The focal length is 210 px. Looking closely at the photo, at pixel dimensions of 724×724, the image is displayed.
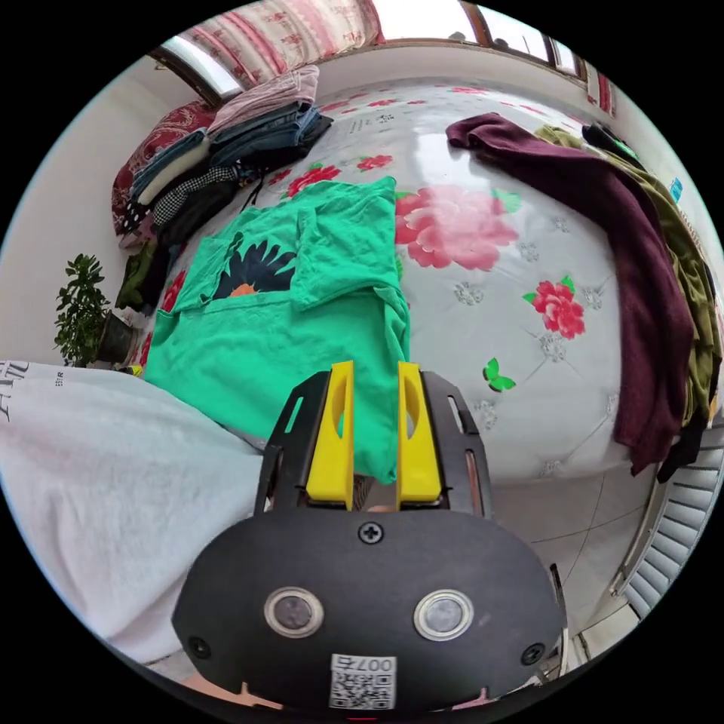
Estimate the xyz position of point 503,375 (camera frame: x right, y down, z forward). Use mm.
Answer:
(192, 8, 253)

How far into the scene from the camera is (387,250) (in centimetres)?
31.7

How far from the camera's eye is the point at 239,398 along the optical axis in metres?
0.355

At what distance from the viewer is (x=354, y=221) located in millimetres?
365

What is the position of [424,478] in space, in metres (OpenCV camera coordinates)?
(0.020, 0.036, 0.063)

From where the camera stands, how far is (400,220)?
14.02 inches

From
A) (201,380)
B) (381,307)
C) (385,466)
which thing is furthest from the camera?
(201,380)

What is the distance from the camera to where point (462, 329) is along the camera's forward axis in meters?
0.285

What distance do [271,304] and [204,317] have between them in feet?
0.858

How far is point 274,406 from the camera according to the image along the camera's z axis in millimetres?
328

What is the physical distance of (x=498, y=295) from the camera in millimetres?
277

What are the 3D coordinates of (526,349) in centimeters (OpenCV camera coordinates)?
(23.3, -2.9, 24.9)

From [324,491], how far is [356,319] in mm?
294

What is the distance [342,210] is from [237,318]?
33.1 centimetres

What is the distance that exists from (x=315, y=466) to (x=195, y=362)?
54.2 cm

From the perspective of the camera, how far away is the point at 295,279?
0.363 metres

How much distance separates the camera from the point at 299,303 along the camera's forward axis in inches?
13.74

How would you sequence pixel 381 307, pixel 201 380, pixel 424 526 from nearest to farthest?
pixel 424 526
pixel 381 307
pixel 201 380

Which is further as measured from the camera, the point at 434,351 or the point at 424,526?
the point at 434,351

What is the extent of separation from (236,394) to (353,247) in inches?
13.72

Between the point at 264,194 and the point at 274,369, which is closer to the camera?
the point at 274,369

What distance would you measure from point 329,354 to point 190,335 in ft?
1.540

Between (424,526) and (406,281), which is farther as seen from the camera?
(406,281)
